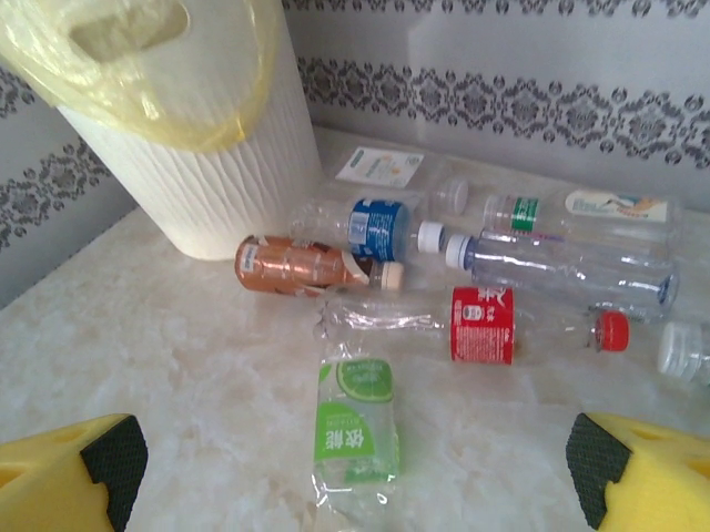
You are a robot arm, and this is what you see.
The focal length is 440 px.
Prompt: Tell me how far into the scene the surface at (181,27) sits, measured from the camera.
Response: The depth is 32.8 cm.

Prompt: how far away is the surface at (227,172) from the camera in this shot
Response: 43.1 cm.

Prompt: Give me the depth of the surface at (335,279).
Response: 42.0 cm or so.

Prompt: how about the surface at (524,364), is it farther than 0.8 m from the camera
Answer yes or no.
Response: no

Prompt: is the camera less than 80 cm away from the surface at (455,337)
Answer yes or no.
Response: yes

